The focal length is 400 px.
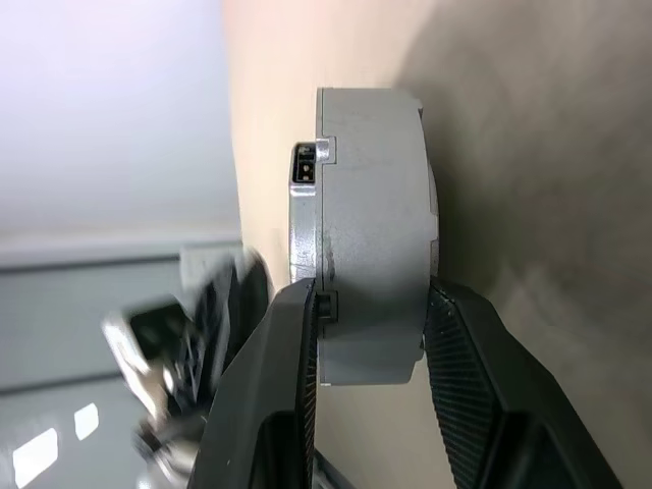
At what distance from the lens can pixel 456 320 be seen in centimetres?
7.4

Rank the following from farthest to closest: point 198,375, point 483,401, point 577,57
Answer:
1. point 198,375
2. point 577,57
3. point 483,401

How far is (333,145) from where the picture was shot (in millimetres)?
96

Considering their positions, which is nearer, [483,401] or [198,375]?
[483,401]

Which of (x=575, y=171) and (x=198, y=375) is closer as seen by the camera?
(x=575, y=171)

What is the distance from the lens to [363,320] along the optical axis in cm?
9.1

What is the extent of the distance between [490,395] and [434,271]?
0.110 feet

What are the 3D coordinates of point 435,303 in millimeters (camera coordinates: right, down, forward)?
(24, 12, 84)

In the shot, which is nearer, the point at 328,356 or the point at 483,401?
the point at 483,401

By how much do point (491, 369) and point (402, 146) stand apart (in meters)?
0.05

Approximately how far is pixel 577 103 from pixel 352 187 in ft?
0.17

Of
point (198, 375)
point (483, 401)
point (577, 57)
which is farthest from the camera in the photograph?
point (198, 375)

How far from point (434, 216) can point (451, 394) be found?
0.04 m

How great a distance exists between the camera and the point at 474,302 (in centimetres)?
7.6

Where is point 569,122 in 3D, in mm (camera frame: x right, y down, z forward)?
(56, -27, 89)

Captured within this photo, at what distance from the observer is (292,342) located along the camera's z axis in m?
0.07

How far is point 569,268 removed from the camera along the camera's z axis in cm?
9.2

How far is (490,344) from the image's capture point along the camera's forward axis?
68 mm

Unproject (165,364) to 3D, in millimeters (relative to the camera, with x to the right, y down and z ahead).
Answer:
(-100, 78, 259)

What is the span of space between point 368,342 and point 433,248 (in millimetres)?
27

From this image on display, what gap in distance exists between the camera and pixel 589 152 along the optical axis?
86 mm

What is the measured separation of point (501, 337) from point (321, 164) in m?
0.05

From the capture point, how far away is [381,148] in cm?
9.5
